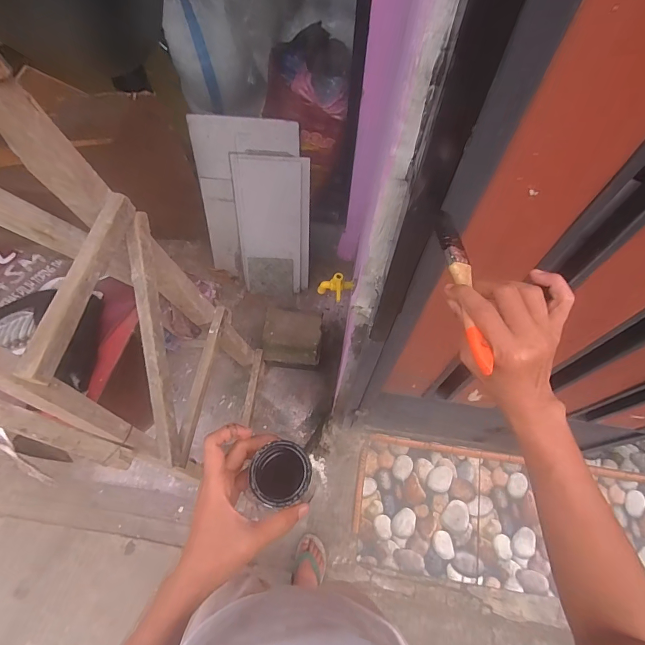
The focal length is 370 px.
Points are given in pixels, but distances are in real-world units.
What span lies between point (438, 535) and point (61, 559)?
4.212 ft

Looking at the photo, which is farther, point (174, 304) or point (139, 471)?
point (139, 471)

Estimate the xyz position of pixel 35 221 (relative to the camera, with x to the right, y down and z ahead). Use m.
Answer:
(-0.621, -0.220, 0.800)

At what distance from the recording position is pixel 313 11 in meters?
1.518

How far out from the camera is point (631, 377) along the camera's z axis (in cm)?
71.0

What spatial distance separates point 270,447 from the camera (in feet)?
1.144

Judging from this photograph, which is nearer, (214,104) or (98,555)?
(98,555)

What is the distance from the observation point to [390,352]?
72.5 cm

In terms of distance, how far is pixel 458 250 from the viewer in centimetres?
34.2

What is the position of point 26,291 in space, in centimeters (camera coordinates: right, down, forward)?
(-82.8, -8.8, 103.3)

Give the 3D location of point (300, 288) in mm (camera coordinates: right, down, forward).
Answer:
(-102, -162, 1743)

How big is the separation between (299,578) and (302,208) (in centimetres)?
132.1

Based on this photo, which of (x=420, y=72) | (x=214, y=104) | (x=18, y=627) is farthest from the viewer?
(x=214, y=104)

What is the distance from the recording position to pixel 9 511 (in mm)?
1310

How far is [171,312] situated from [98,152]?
731 mm

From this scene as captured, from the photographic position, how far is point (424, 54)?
29.3cm

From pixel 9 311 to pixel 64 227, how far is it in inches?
14.26

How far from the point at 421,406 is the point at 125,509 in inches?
44.42

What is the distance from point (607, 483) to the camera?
1.302m

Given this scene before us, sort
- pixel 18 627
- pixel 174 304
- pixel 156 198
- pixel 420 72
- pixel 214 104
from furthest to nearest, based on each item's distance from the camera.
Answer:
pixel 214 104
pixel 156 198
pixel 18 627
pixel 174 304
pixel 420 72

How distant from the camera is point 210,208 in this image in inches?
61.62

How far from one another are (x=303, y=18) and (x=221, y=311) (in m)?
1.327

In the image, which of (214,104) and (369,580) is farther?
(214,104)
